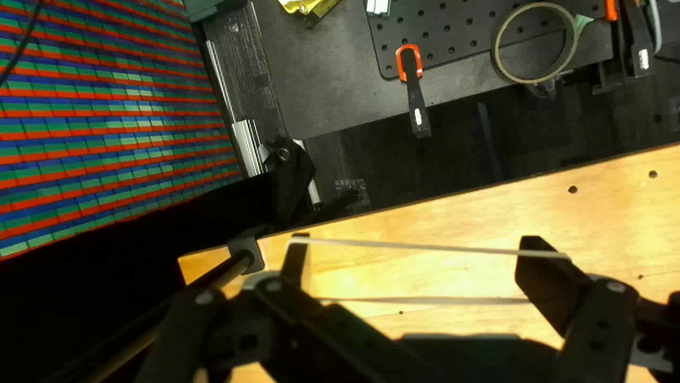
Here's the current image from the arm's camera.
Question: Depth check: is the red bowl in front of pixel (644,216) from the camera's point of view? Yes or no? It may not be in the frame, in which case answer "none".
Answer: none

Question: Give me the range from the camera to pixel (366,64). No need to be exact. Don't use digits.
Answer: Fifty-eight centimetres.

Question: Kindly provide the distance between pixel (174,76) and the tape roll near (499,48). No need to be exact. Don't use digits. It may not be in the frame, in which case answer "none".
Answer: One hundred one centimetres.

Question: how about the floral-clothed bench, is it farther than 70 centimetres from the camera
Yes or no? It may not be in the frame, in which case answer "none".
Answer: none

